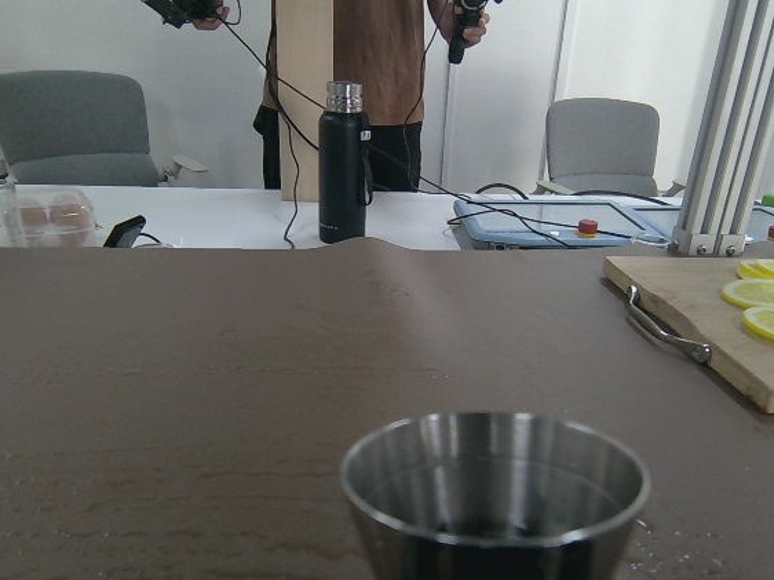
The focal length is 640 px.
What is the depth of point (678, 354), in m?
0.445
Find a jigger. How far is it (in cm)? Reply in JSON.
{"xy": [495, 518], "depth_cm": 20.4}
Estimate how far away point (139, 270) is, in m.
0.528
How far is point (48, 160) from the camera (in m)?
1.918
